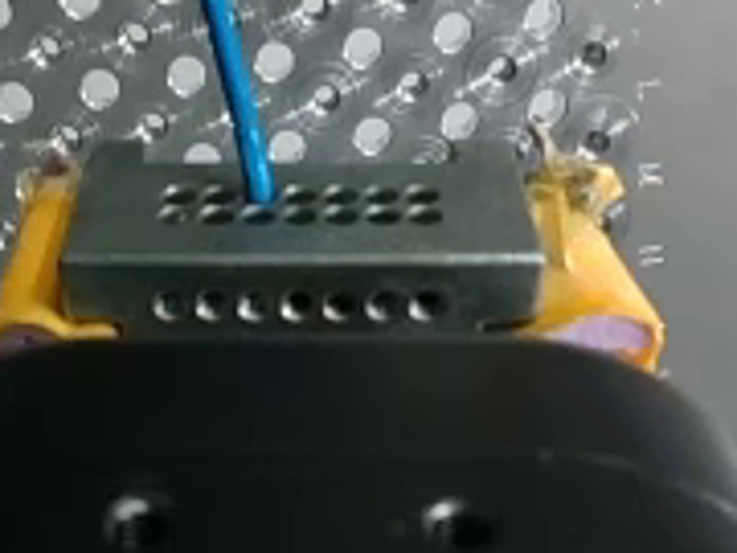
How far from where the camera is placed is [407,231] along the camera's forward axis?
0.397 feet

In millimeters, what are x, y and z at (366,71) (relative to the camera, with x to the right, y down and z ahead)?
(-1, -46, 283)

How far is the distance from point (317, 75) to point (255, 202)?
0.163 meters

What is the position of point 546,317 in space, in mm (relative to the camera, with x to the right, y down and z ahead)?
(18, 4, 124)

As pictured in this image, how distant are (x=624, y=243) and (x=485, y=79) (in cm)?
5.4

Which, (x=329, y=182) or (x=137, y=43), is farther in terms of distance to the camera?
(x=137, y=43)

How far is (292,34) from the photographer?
27.9cm

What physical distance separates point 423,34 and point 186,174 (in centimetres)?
16.2

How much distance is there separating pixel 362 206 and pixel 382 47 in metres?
0.164

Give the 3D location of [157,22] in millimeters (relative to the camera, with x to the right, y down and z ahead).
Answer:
(-47, -56, 274)

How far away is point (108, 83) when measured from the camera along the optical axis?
0.915ft

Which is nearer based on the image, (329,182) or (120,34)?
(329,182)

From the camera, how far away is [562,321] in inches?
4.84

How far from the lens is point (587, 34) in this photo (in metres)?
0.285

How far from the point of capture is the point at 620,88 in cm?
29.1

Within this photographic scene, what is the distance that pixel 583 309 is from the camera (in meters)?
0.123

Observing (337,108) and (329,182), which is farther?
(337,108)

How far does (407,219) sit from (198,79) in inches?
6.58

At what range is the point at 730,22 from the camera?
0.288 metres

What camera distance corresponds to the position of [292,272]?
11.7 cm
